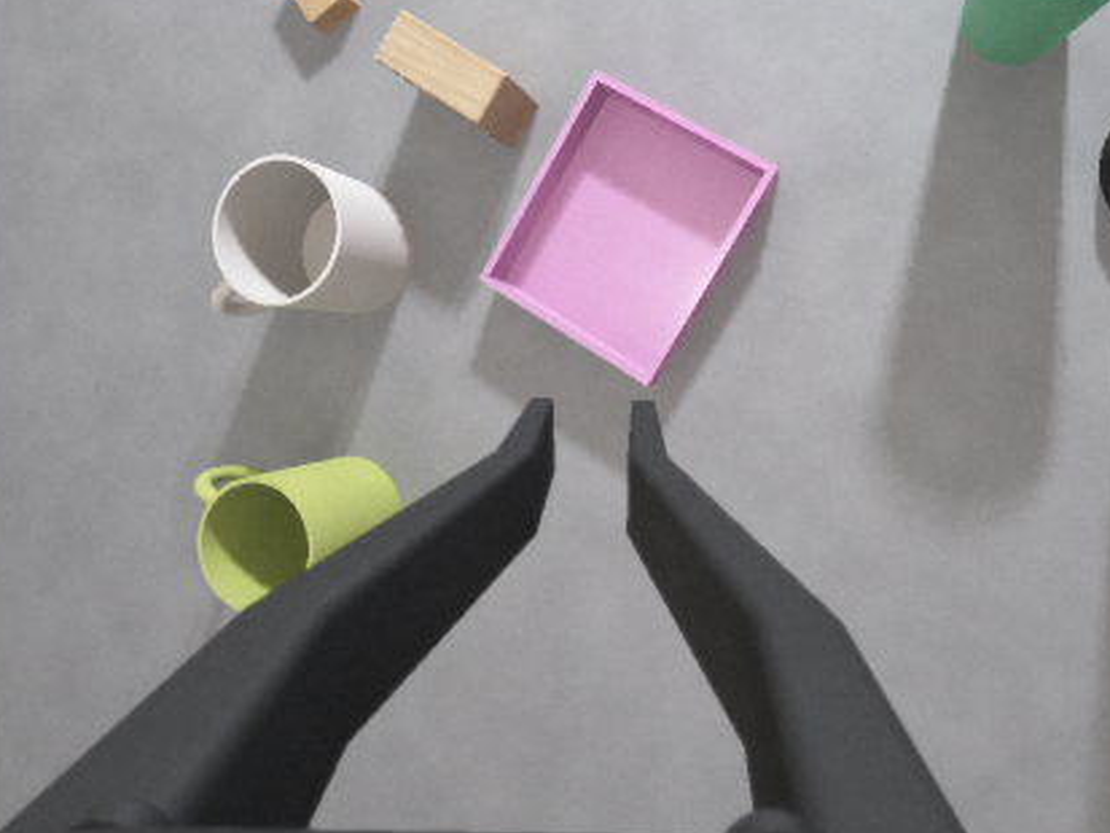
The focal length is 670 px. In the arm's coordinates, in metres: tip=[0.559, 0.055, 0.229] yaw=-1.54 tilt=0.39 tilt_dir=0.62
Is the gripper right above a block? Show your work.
Block: pixel (458, 79)
Where the gripper would land: (738, 381)
Error right in the image ≈ -0.167 m
Error up in the image ≈ 0.180 m
Image right, in the arm's axes = (cos(yaw), sin(yaw)) = (cos(-1.54), sin(-1.54)) = (0.031, -1.000)
Image up, in the arm's axes = (-sin(yaw), cos(yaw)) = (1.000, 0.031)
Move = error right * image right + error up * image up = -0.167 * (0.031, -1.000) + 0.180 * (1.000, 0.031) = (0.175, 0.173) m
Target = tip + move = (0.559, 0.055) + (0.175, 0.173) = (0.734, 0.228) m
Length of the move = sqrt(0.175^2 + 0.173^2) = 0.246 m
Lined up (within 0.02 m)? 0.246 >= 0.02, so no
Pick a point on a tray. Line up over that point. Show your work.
Tray: pixel (630, 227)
Where the gripper would land: (738, 381)
Error right in the image ≈ -0.071 m
Error up in the image ≈ 0.098 m
Image right, in the arm's axes = (cos(yaw), sin(yaw)) = (cos(-1.54), sin(-1.54)) = (0.031, -1.000)
Image up, in the arm's axes = (-sin(yaw), cos(yaw)) = (1.000, 0.031)
Move = error right * image right + error up * image up = -0.071 * (0.031, -1.000) + 0.098 * (1.000, 0.031) = (0.096, 0.074) m
Target = tip + move = (0.559, 0.055) + (0.096, 0.074) = (0.655, 0.129) m
Length of the move = sqrt(0.096^2 + 0.074^2) = 0.121 m
Lined up before the move (within 0.02 m)? 0.121 >= 0.02, so no
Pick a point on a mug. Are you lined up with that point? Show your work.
Mug: pixel (296, 240)
Where the gripper would land: (738, 381)
Error right in the image ≈ -0.314 m
Error up in the image ≈ 0.093 m
Image right, in the arm's axes = (cos(yaw), sin(yaw)) = (cos(-1.54), sin(-1.54)) = (0.031, -1.000)
Image up, in the arm's axes = (-sin(yaw), cos(yaw)) = (1.000, 0.031)
Move = error right * image right + error up * image up = -0.314 * (0.031, -1.000) + 0.093 * (1.000, 0.031) = (0.083, 0.317) m
Target = tip + move = (0.559, 0.055) + (0.083, 0.317) = (0.642, 0.372) m
Length of the move = sqrt(0.083^2 + 0.317^2) = 0.328 m
Lined up (within 0.02 m)? 0.328 >= 0.02, so no
